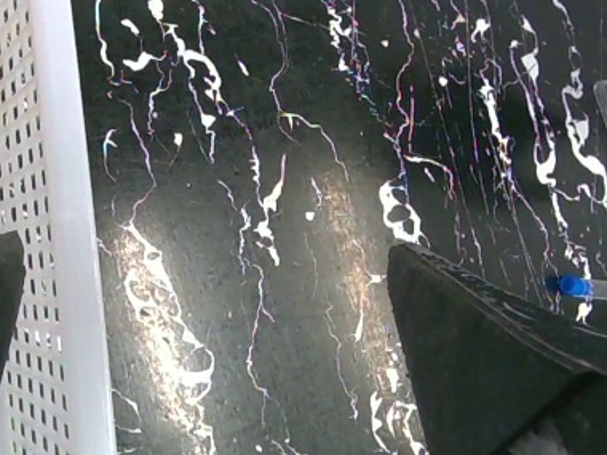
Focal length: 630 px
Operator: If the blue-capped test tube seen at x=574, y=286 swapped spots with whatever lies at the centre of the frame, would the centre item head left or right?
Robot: right
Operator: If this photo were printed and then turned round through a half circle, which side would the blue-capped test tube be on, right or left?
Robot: left
